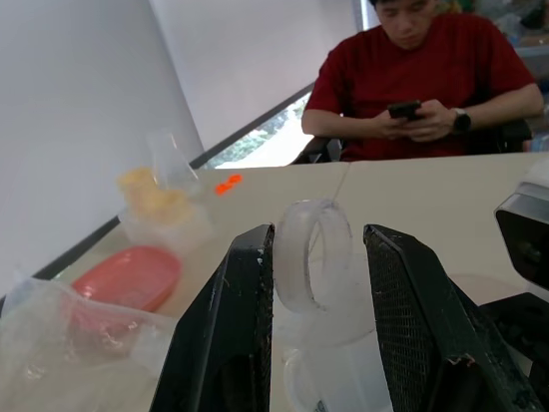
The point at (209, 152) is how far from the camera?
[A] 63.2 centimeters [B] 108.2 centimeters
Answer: [B] 108.2 centimeters
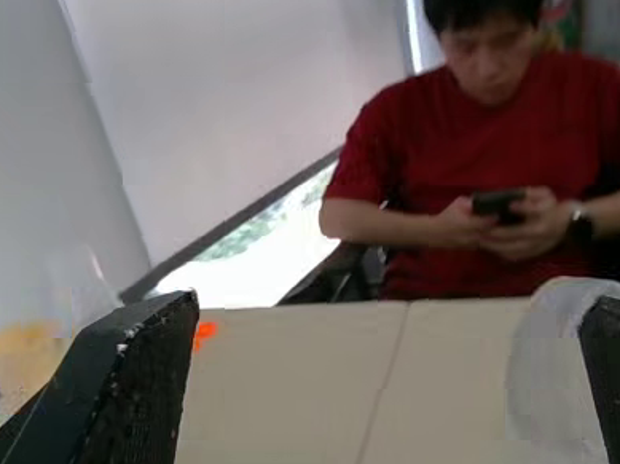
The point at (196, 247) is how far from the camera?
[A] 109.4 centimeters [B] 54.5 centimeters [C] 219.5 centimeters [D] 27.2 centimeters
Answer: [A] 109.4 centimeters
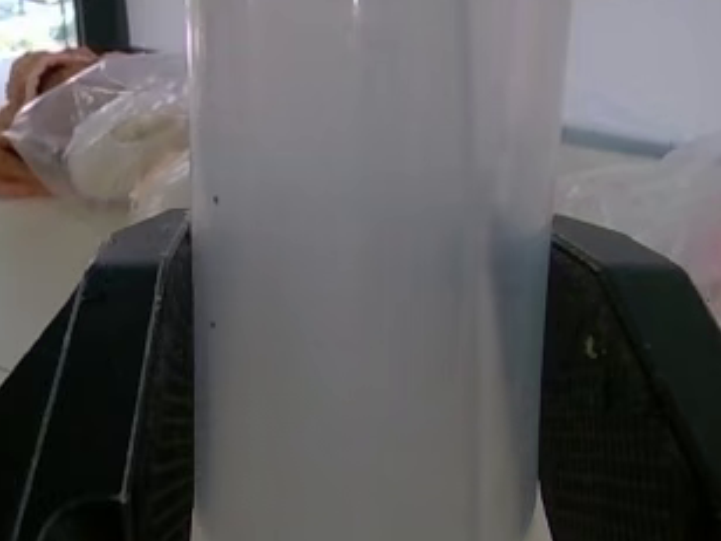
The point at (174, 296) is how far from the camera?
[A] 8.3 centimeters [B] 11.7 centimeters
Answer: [A] 8.3 centimeters
